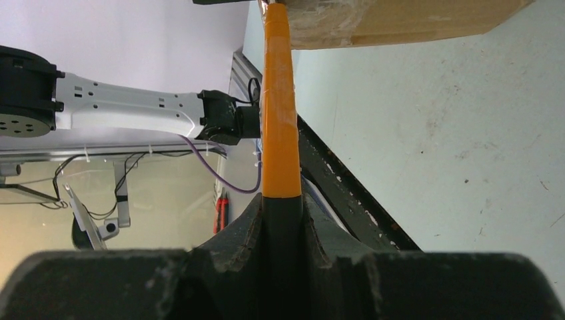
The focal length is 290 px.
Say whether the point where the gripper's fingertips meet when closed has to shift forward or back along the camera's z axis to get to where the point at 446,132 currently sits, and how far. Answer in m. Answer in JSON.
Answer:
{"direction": "forward", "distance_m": 0.101}

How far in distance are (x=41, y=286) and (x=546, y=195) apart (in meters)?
0.256

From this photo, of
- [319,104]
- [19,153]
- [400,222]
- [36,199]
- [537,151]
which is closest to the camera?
[537,151]

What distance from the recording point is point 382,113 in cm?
31.5

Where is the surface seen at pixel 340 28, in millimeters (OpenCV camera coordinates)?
(31, -73, 157)

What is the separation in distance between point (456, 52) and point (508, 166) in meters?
0.101

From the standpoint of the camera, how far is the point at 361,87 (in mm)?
343

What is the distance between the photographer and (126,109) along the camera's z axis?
1.328ft

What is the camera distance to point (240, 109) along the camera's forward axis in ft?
1.749

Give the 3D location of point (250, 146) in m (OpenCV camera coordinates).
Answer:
(-0.082, -0.034, 0.695)

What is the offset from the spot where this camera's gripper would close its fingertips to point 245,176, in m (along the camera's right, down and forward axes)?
(-0.101, 0.023, 0.594)

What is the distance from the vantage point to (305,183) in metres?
0.466

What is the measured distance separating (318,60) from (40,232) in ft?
3.927

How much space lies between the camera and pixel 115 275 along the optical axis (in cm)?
3.3

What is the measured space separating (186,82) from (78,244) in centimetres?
46.3

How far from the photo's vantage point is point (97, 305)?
0.031 metres

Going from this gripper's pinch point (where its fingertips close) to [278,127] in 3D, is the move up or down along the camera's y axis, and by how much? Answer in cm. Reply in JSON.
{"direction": "up", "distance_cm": 3.1}

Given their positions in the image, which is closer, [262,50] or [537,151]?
[537,151]

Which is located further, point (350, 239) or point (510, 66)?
point (510, 66)

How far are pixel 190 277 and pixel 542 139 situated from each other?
0.241 m

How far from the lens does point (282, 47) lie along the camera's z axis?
0.124m

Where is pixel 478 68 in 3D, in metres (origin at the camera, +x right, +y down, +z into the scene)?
(0.152, -0.072, 0.223)

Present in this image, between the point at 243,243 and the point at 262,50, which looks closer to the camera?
the point at 243,243

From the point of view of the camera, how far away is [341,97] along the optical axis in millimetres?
379

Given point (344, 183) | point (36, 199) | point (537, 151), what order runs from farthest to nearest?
point (36, 199) → point (344, 183) → point (537, 151)

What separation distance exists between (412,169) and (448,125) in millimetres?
56

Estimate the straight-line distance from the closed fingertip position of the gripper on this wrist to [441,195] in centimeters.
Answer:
17.9
